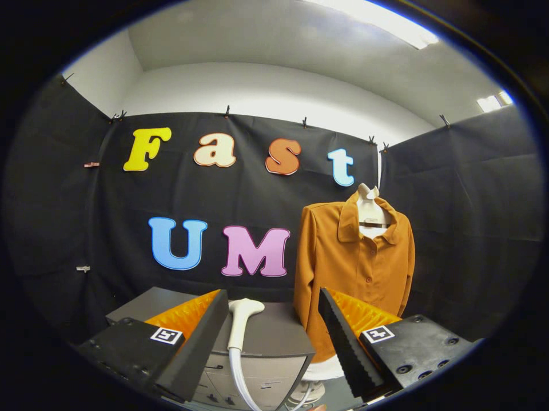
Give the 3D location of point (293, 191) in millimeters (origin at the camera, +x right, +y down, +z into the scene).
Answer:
(107, -94, 1079)

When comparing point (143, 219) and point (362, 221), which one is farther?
point (143, 219)

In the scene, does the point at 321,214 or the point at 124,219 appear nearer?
the point at 321,214

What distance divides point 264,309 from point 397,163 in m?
1.35

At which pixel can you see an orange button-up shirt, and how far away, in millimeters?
[357, 268], 471 millimeters

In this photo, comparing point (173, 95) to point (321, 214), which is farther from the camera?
point (173, 95)

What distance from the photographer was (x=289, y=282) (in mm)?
1010

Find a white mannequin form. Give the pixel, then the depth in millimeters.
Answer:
[369, 212], 529 millimeters

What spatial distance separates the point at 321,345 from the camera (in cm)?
38.4

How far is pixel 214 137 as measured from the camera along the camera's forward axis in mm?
999

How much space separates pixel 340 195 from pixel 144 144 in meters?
1.31

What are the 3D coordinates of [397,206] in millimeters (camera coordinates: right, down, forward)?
(858, -3, 1105)

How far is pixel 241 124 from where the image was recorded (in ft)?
3.44

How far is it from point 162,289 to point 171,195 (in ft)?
1.85

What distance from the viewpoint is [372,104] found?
4.625ft

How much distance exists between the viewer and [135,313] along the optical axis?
35.1cm

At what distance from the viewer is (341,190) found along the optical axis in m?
1.16

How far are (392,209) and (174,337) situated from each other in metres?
0.65

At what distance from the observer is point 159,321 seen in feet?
0.24

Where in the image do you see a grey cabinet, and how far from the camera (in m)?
[271,337], 0.389 m
